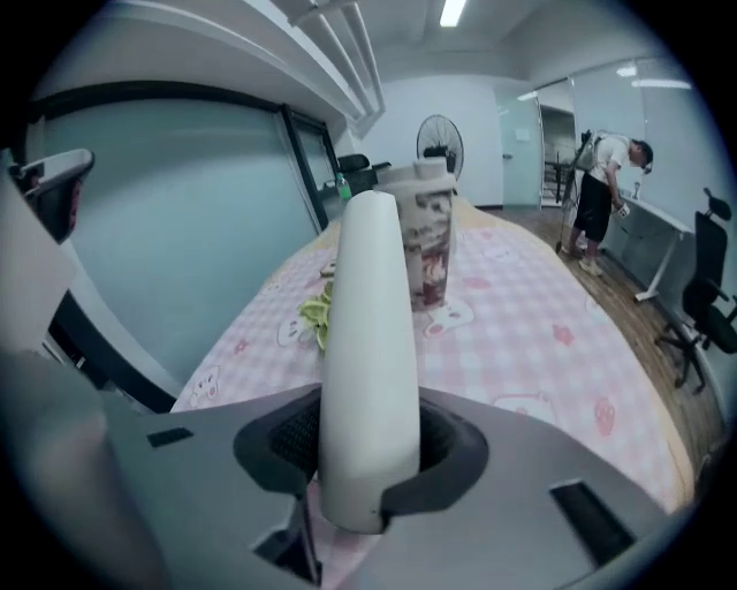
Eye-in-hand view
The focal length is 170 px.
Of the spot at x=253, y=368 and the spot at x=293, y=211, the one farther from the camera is the spot at x=293, y=211.
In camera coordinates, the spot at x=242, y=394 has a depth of 0.20 m.
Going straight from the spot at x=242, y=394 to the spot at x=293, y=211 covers 1.34 m.
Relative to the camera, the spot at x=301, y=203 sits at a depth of 1.30 m.
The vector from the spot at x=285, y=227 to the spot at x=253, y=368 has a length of 1.14 m.
